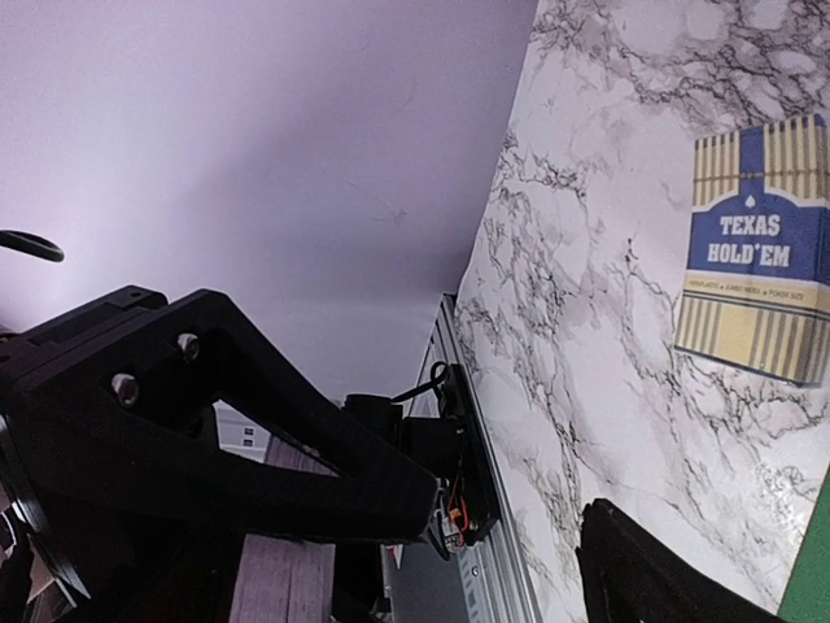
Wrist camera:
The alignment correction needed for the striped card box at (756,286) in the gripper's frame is 12.2 centimetres right and 4.1 centimetres up.
